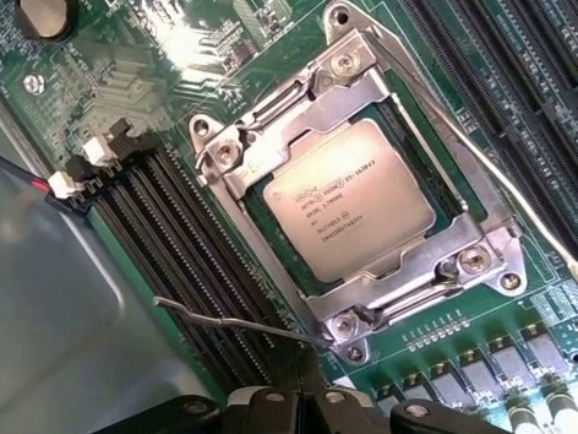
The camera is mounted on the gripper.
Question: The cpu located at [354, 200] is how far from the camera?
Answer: approx. 5.9 inches

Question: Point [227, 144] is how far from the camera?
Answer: approx. 6.2 inches

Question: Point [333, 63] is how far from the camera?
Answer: approx. 5.6 inches

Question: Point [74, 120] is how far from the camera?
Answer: approx. 7.0 inches

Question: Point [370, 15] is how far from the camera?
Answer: approx. 5.6 inches

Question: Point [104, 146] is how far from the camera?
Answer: approx. 6.2 inches

